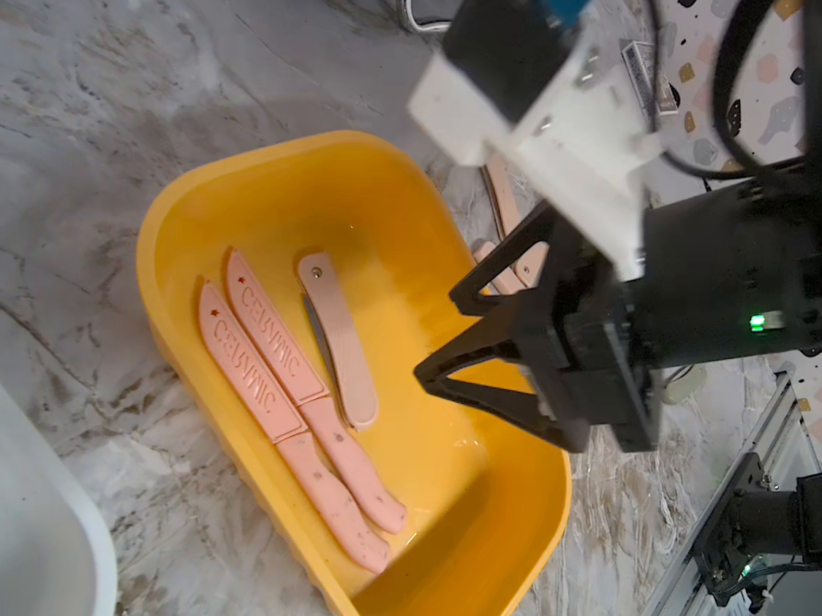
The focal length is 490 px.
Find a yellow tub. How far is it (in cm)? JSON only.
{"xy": [333, 194], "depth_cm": 28.1}
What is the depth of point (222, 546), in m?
0.240
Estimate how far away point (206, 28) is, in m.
0.278
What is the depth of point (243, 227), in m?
0.258
